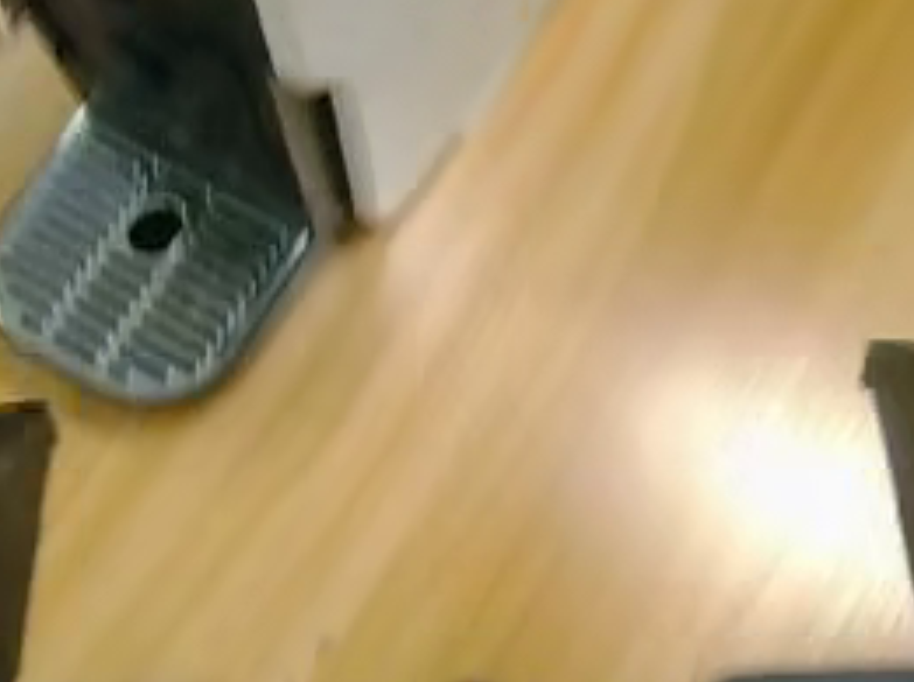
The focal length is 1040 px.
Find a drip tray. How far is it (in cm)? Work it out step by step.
Pixel: (131, 271)
Endpoints: (12, 205), (259, 329)
Span in the image = sqrt((259 - 12)^2 + (329 - 205)^2) = 276 px
Physical span: about 8.5 cm
Depth = focal length * physical span / span in the image = 1040 * 8.5 / 276 = 32.0 cm
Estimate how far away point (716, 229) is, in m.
0.345
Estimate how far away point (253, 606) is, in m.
0.320
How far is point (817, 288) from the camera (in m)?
0.341
